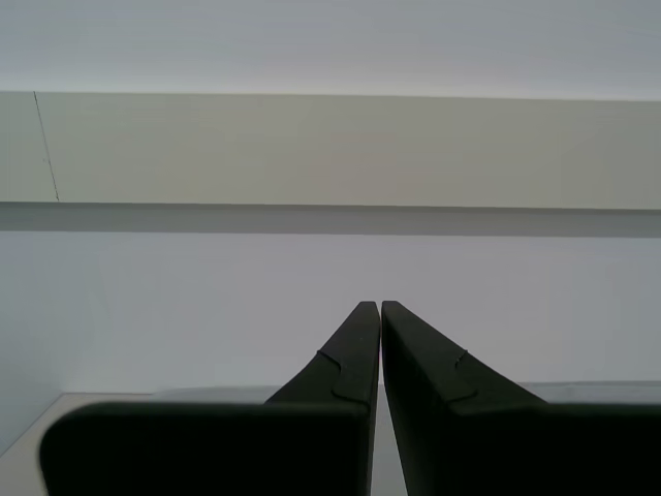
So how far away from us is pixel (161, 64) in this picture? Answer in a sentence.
In this image, the depth of pixel (161, 64) is roughly 14.8 in.

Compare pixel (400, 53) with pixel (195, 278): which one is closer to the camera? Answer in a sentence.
Between pixel (400, 53) and pixel (195, 278), the one closer to the camera is pixel (400, 53).

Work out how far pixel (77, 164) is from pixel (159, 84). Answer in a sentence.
Going straight from pixel (77, 164) to pixel (159, 84) covers 4.2 in.

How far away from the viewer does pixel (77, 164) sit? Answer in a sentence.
In camera coordinates, pixel (77, 164) has a depth of 14.8 in.

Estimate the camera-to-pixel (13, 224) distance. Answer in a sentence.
From the viewpoint of this photo, pixel (13, 224) is 16.9 in away.

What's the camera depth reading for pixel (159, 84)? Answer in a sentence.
Seen from the camera, pixel (159, 84) lies at a depth of 15.0 in.

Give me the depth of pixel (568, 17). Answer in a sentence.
Pixel (568, 17) is at a depth of 14.7 in.

